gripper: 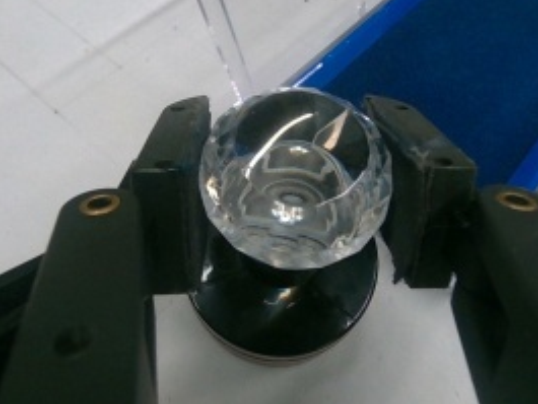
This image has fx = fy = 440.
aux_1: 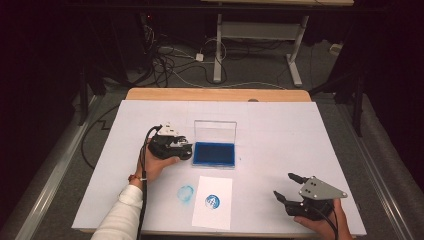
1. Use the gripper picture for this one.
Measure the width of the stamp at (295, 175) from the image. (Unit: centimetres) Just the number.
3.2
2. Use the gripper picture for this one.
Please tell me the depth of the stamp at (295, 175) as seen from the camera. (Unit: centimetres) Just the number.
9.0
